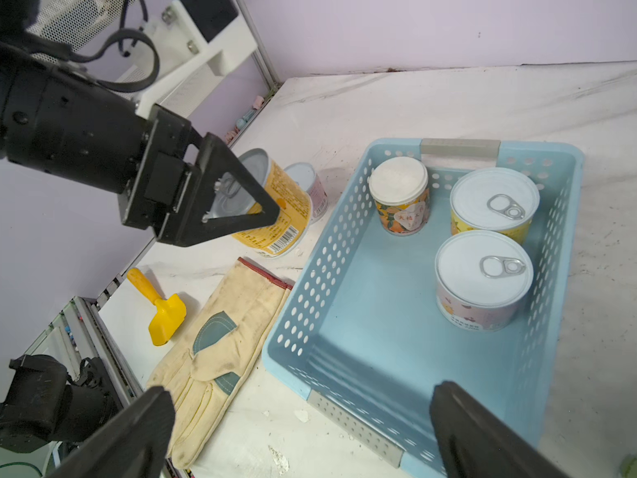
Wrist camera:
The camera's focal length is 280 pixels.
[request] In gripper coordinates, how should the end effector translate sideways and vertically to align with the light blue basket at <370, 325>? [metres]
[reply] 0.082 right and 0.142 down
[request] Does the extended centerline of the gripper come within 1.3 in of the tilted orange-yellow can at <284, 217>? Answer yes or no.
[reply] Yes
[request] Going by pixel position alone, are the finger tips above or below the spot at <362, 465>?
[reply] Above
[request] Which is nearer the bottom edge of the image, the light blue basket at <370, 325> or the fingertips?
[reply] The fingertips
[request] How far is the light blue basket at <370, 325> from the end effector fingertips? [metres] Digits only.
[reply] 0.250
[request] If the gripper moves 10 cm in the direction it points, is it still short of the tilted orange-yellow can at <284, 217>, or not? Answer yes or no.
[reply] Yes
